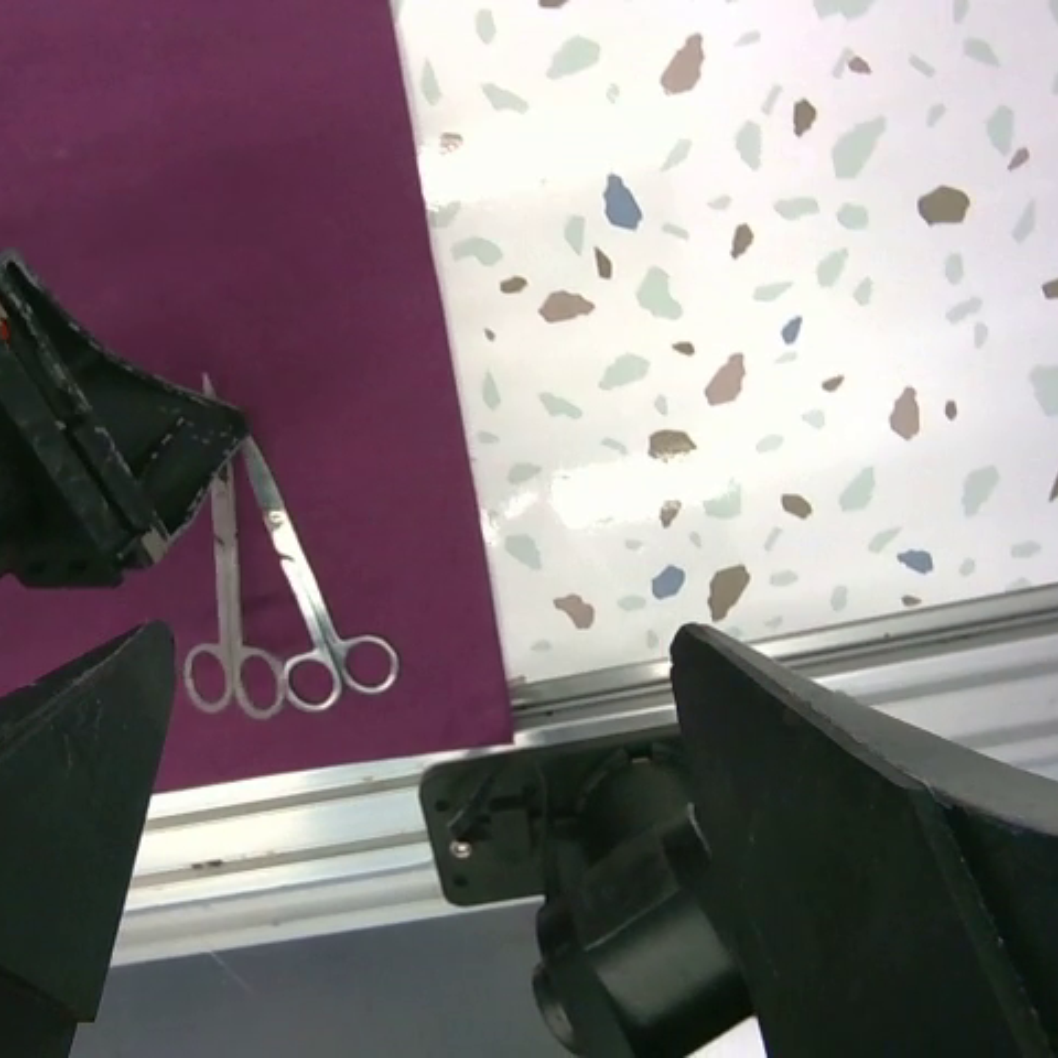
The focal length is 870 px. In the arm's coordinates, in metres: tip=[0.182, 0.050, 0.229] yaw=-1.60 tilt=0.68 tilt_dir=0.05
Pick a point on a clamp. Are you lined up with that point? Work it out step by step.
Clamp: at (221, 578)
Where the gripper would land if lowered vertically: (461, 479)
Error right in the image ≈ -0.104 m
Error up in the image ≈ -0.044 m
Image right, in the arm's axes = (cos(yaw), sin(yaw)) = (cos(-1.60), sin(-1.60)) = (-0.029, -1.000)
Image up, in the arm's axes = (-sin(yaw), cos(yaw)) = (1.000, -0.029)
Move = error right × image right + error up × image up = -0.104 × (-0.029, -1.000) + (-0.044) × (1.000, -0.029) = (-0.041, 0.105) m
Goal = tip + move = (0.182, 0.050) + (-0.041, 0.105) = (0.141, 0.155) m
Distance to move = √((-0.041)² + 0.105²) = 0.113 m
Lined up (within 0.02 m)? 0.113 ≥ 0.02, so no
